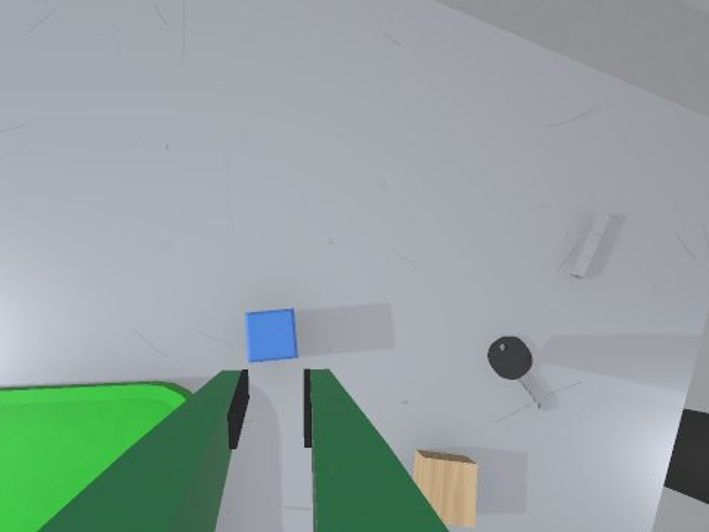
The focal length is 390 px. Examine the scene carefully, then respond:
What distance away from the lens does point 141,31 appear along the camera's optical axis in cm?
21.7

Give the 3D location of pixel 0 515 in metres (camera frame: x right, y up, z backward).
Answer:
(-0.164, -0.116, -0.161)

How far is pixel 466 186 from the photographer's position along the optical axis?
0.230 meters

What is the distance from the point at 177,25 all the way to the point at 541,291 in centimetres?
26.1

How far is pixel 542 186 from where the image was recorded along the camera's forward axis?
237 millimetres

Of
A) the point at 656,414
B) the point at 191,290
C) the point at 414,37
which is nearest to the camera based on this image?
the point at 191,290

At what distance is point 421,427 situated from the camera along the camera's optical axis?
20.2 cm

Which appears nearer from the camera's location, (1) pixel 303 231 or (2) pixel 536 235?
(1) pixel 303 231

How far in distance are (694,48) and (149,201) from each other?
194.3 centimetres

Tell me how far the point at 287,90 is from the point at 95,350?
0.178 m

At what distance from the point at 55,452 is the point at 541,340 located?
0.826ft

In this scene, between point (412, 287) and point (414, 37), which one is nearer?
point (412, 287)

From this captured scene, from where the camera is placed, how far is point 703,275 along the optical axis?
0.794 feet

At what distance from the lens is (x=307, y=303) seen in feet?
0.670

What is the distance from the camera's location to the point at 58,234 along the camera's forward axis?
190mm

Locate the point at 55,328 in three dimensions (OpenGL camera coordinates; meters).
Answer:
(-0.153, -0.032, -0.182)

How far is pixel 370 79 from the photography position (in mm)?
234
